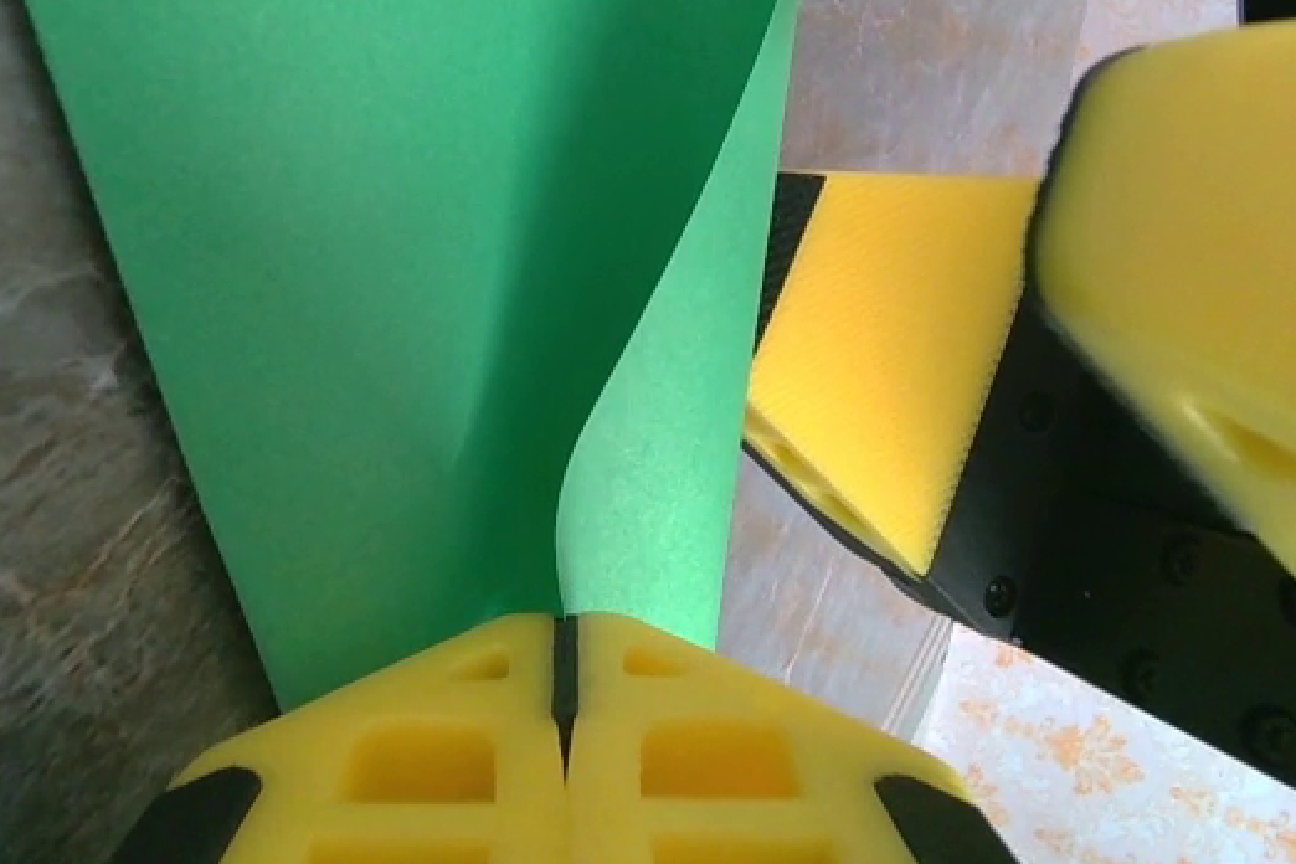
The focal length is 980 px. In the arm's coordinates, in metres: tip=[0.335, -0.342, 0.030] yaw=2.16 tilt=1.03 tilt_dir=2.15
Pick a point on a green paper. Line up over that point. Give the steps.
Green paper: at (391, 202)
Where the gripper would land: (430, 603)
Error right in the image ≈ -0.005 m
Error up in the image ≈ 0.047 m
Image right, in the arm's axes = (cos(yaw), sin(yaw)) = (cos(2.16), sin(2.16)) = (-0.556, 0.831)
Image up, in the arm's axes = (-sin(yaw), cos(yaw)) = (-0.831, -0.556)
Move = error right · image right + error up · image up = -0.005 · (-0.556, 0.831) + 0.047 · (-0.831, -0.556) = (-0.036, -0.030) m
Target = tip + move = (0.335, -0.342) + (-0.036, -0.030) = (0.299, -0.372) m
Distance to move = √((-0.036)² + (-0.030)²) = 0.047 m
Already lined up (within 0.02 m)? 0.047 ≥ 0.02, so no
